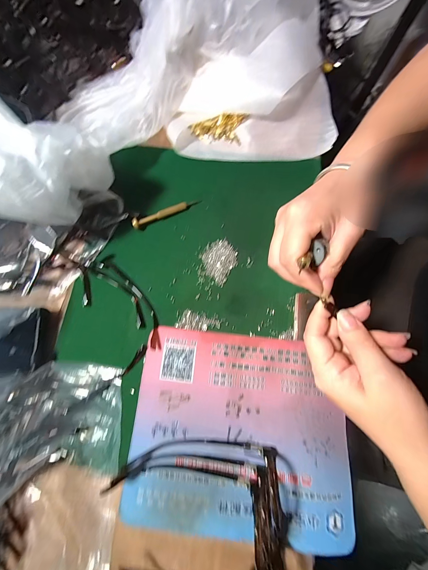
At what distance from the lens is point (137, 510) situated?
241 millimetres

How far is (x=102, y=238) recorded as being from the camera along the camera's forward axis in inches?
12.48

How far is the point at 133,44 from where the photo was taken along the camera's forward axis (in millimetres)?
328

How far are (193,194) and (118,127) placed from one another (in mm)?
126

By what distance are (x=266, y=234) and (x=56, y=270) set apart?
280 mm

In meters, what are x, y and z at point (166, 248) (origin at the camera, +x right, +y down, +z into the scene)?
(-0.064, -0.049, 0.316)

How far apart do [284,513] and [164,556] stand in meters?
0.127

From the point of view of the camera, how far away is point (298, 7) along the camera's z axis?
0.354 meters

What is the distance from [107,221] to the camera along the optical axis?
0.321 meters

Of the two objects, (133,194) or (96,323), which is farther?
(133,194)

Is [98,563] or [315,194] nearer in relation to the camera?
[315,194]

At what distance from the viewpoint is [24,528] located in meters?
0.246

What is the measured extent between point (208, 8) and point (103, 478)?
0.574 meters

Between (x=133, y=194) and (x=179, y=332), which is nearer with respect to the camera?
(x=179, y=332)

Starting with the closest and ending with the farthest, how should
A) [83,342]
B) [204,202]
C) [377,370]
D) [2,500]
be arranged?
[377,370], [2,500], [83,342], [204,202]

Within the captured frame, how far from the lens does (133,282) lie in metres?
0.305

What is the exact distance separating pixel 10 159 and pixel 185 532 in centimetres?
38.9

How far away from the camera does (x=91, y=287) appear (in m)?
0.306

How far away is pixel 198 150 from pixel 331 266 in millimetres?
265

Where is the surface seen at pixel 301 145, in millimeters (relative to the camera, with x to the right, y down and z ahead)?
(126, -202, 339)

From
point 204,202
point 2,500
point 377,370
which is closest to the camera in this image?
point 377,370

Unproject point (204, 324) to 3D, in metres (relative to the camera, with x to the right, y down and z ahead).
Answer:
(-0.011, 0.048, 0.287)

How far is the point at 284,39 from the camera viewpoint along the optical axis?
33.6 centimetres
